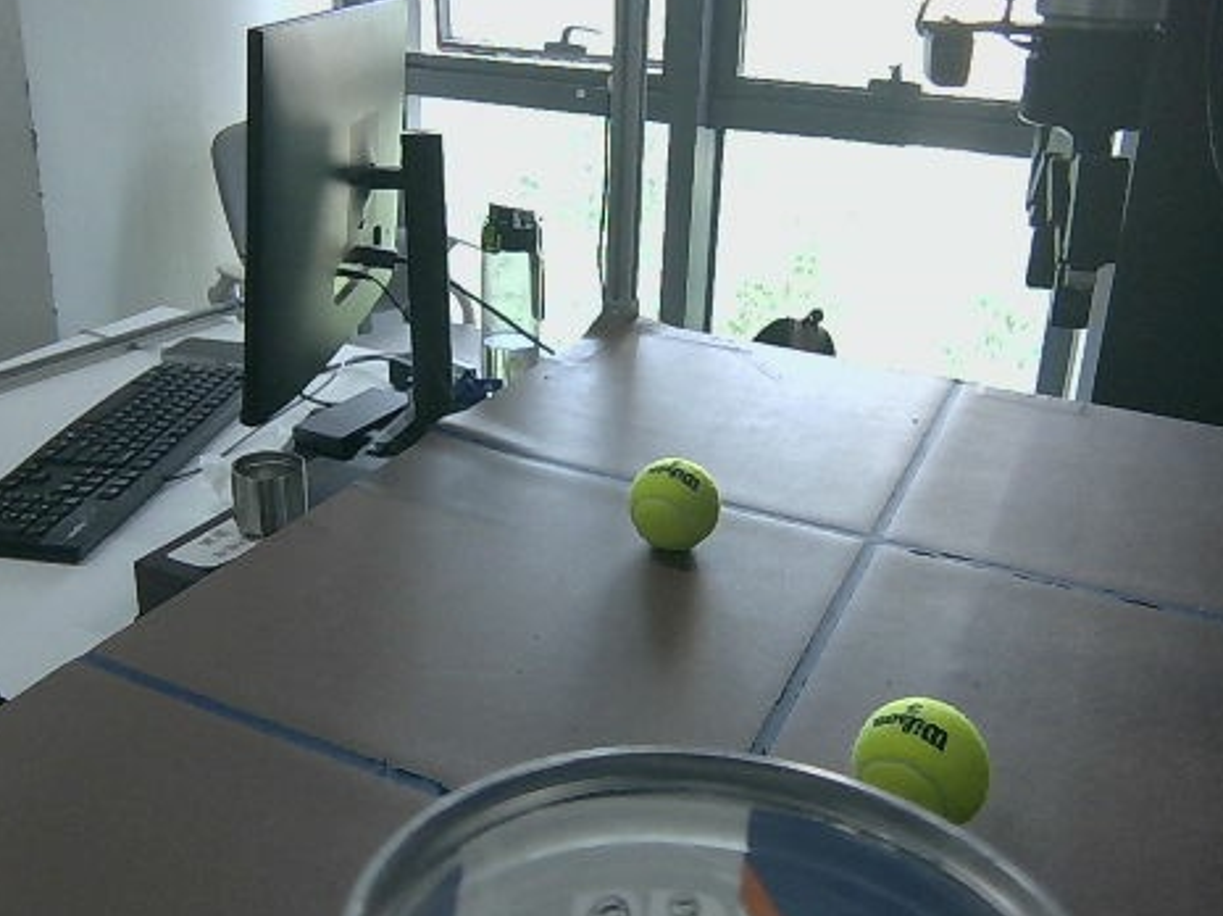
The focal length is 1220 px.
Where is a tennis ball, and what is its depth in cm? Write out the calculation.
Pixel: (921, 754)
Opposite edges: (863, 723), (988, 779)
Span in the image = sqrt((988 - 863)^2 + (779 - 723)^2) = 137 px
Real span: about 6.5 cm
Distance = focal length * real span / span in the image = 1220 * 6.5 / 137 = 57.9 cm
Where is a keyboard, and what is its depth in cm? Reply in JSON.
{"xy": [111, 459], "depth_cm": 120.4}
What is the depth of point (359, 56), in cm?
115.2
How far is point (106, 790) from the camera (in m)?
0.629
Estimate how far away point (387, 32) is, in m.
1.241
